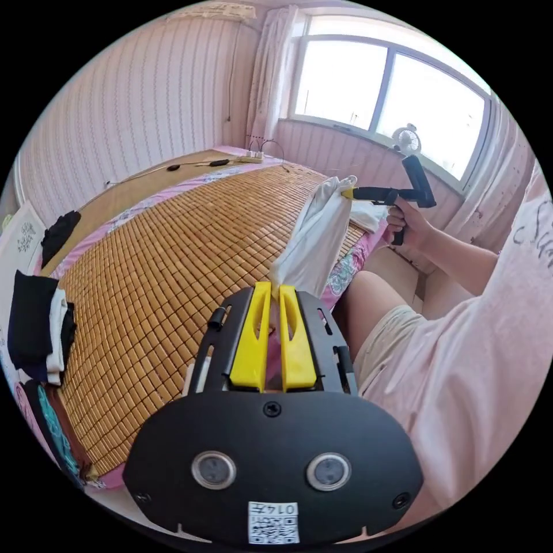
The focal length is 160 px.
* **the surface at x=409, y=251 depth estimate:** 1365 millimetres
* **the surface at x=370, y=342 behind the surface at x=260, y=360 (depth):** 231 millimetres
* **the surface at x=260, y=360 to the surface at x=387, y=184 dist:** 1810 millimetres
